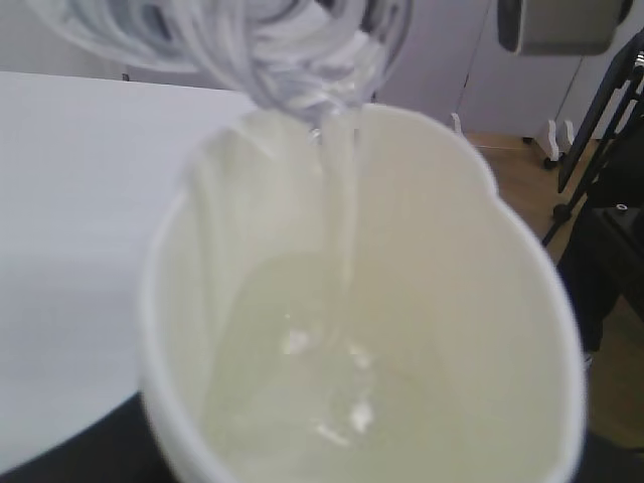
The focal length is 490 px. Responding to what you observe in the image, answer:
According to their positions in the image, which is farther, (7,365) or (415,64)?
(415,64)

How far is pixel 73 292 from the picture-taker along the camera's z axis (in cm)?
26.1

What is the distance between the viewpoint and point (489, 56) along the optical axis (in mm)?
1767

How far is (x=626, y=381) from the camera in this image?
1163mm

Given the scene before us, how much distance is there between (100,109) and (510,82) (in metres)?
1.737

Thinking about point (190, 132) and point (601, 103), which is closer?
point (190, 132)

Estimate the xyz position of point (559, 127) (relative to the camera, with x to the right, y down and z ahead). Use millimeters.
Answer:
(956, -393, 2006)

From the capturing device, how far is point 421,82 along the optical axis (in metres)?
1.765

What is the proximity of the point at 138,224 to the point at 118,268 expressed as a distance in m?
0.040

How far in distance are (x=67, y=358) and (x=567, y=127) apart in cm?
210.7

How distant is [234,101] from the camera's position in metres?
0.467

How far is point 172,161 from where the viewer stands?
1.217 ft

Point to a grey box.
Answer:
[560,24]

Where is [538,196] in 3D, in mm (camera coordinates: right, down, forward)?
(775, -102, 1780)

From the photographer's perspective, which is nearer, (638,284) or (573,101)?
(638,284)

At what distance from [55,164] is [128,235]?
101 millimetres

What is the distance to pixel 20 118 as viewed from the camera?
398 millimetres

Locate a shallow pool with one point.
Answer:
[322,373]

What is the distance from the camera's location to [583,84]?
1.914m
